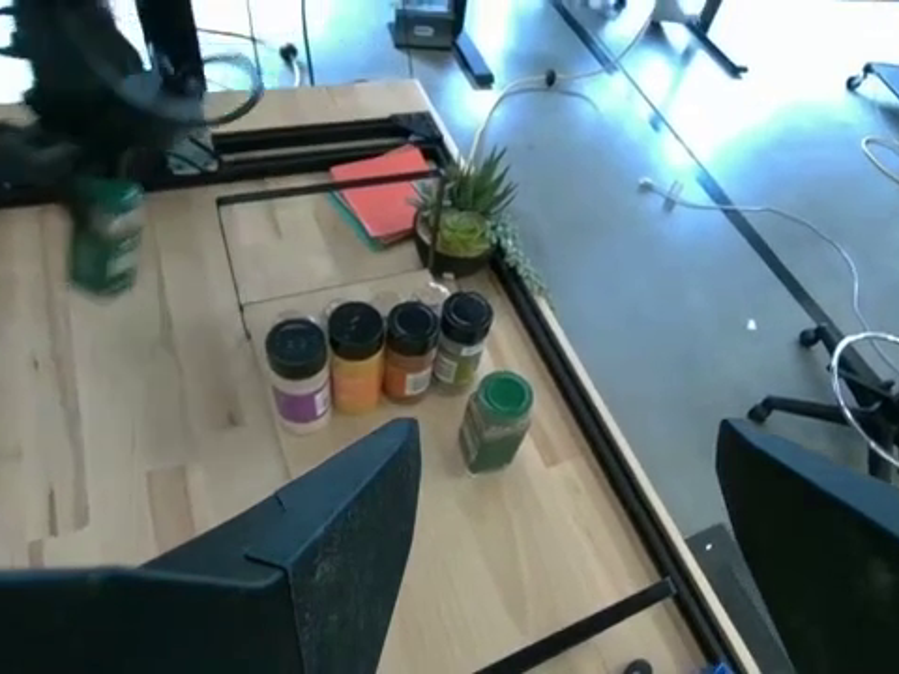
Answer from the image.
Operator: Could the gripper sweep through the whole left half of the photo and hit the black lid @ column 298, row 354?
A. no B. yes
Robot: B.
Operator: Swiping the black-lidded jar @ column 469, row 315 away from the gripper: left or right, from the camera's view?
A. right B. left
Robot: B.
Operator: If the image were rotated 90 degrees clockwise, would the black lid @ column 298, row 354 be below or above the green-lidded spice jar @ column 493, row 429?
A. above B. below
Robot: A.
